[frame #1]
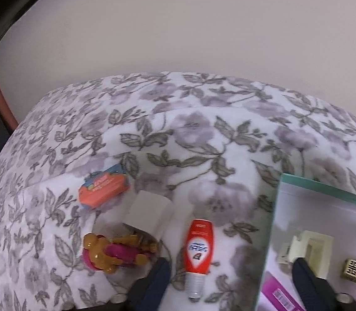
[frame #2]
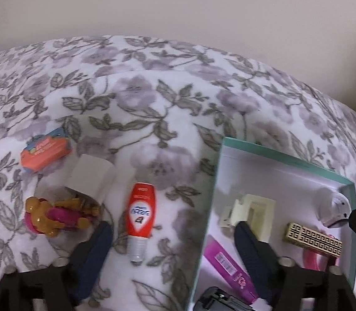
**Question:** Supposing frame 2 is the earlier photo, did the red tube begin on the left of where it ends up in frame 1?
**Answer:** yes

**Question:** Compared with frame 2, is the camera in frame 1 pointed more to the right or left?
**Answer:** left

